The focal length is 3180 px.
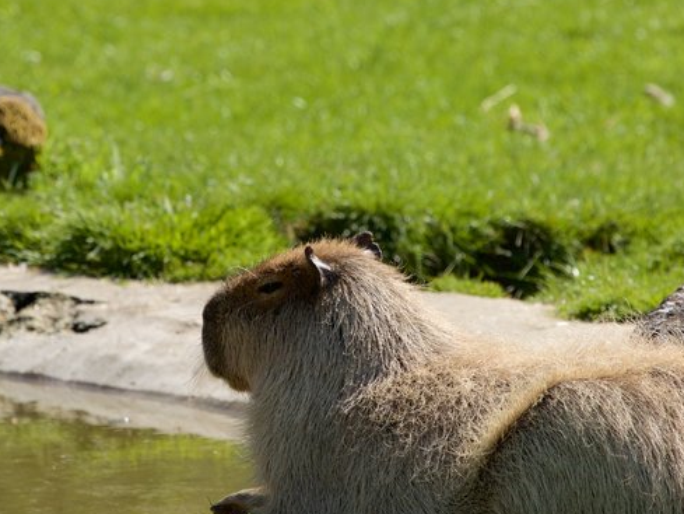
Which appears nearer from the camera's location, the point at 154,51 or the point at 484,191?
the point at 484,191

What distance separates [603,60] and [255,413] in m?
19.1

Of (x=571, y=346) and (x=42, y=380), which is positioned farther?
(x=42, y=380)

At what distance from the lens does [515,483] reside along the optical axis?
9787 mm

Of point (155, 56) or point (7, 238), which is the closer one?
point (7, 238)

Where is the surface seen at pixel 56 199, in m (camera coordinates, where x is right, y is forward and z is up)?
(-1.89, 21.07, 0.38)

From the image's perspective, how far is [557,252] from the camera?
19287 mm

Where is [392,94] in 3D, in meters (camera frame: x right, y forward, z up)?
(0.44, 28.11, 1.43)

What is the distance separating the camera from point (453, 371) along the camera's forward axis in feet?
34.5

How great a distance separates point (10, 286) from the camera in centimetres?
1807

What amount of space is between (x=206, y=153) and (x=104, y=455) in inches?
384

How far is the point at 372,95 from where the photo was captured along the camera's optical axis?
28.1 meters

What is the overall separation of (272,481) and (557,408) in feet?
4.69

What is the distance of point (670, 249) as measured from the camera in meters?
18.6

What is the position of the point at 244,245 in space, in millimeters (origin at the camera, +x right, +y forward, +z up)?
(-581, 18869, 66)

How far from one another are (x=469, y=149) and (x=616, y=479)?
15.0 meters

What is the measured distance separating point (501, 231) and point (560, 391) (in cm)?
975

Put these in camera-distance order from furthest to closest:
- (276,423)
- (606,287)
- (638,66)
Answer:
(638,66), (606,287), (276,423)

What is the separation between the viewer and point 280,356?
11.0m

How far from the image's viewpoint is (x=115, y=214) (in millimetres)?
19143

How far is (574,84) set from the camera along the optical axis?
94.5 ft

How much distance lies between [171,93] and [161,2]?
6128 millimetres

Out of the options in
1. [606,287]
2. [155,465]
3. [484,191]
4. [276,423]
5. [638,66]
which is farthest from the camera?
[638,66]
